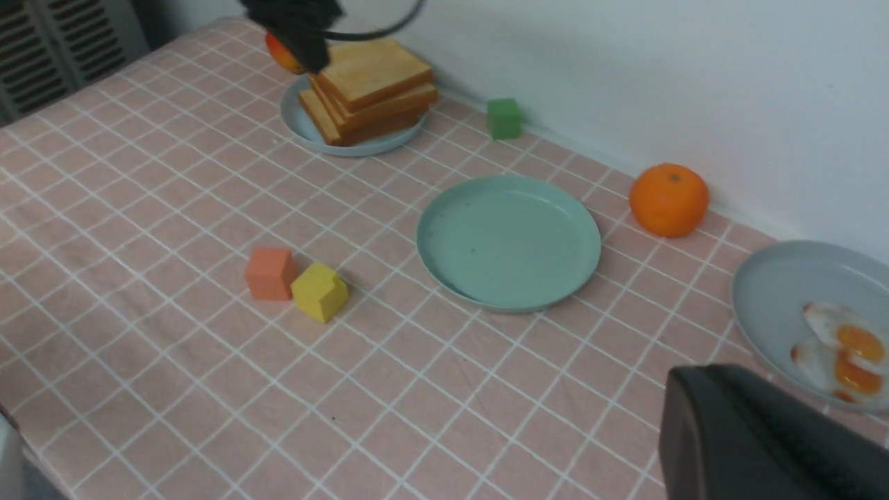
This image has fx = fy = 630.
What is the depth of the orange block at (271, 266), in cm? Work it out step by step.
Real size ≈ 5.0 cm
Opposite edges: (271, 248), (271, 300)
Size in the image = 300 − 248 = 52 px
Depth = focal length × real size ÷ size in the image = 630 × 5.0 ÷ 52 = 60.6 cm
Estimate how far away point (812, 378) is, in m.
0.543
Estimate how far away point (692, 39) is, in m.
0.608
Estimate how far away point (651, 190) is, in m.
0.642
